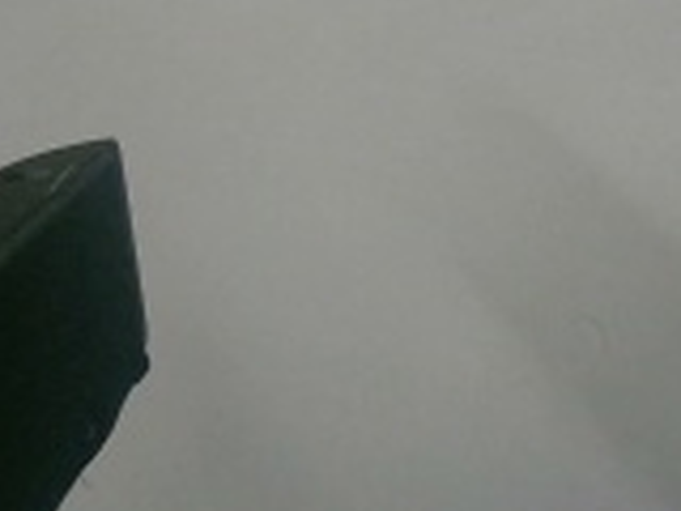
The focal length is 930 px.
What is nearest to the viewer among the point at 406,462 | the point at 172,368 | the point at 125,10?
the point at 406,462

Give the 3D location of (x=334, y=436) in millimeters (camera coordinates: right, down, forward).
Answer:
(0, 29, 151)

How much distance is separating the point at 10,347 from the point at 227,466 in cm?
8.4

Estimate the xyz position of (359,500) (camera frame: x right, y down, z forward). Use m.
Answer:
(0.003, 0.037, 0.145)

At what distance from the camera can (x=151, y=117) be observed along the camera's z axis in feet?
0.634

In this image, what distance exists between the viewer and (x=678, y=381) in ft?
0.425

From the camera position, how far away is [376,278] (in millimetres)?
158

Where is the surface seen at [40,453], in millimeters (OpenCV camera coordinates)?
(-25, 16, 83)

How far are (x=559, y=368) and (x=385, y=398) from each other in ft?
0.094

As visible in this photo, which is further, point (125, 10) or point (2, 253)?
point (125, 10)

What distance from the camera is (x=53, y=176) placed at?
0.090 metres

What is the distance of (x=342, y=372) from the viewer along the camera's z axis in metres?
0.154

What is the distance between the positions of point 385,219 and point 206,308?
3.6cm

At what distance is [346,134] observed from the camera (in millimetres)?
171

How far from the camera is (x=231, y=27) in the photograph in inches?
7.58

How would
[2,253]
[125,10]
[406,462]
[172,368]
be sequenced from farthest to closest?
[125,10], [172,368], [406,462], [2,253]

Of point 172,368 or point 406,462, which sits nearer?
point 406,462

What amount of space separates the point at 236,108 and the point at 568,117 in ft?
0.219

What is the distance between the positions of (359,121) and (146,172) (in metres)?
0.045

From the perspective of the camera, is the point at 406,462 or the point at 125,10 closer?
the point at 406,462

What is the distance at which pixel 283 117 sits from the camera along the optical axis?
0.586 ft

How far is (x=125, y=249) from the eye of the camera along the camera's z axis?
0.097 metres
